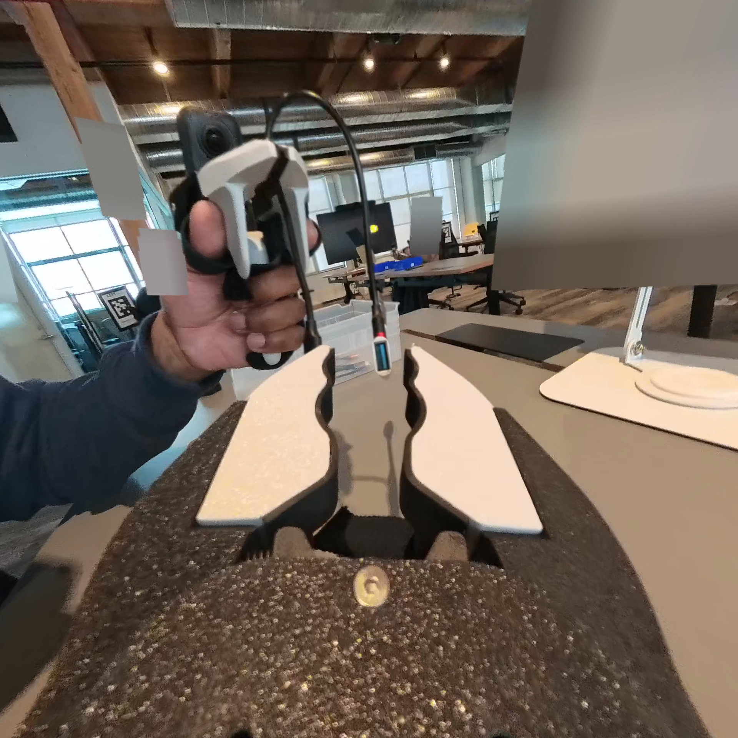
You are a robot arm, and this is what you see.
Q1. How far is the spot at pixel (104, 621) away from the grey table located at (638, 504)? Tell me briefly.
A1. They're about 11 inches apart.

Q2. Looking from the camera, how much further away is the grey table located at (638, 504) than the blue port located at (382, 353)? Tell me briefly.
A2. 2 inches behind.

Q3. Tell me the distance from the camera to the spot at pixel (310, 79). Tell me briefly.
A3. Its depth is about 163 inches.

Q4. Which one is more in the foreground, the spot at pixel (141, 133) or the spot at pixel (612, 514)? Tell me briefly.
A4. Looks like the spot at pixel (612, 514).

Q5. What's the z-distance of the spot at pixel (104, 621) from the camera? Tell me briefly.
A5. About 2 inches from the camera.

Q6. Work out which of the spot at pixel (528, 328) and the spot at pixel (486, 33) is closer to the camera. Tell me briefly.
A6. Pretty sure it's the spot at pixel (528, 328).

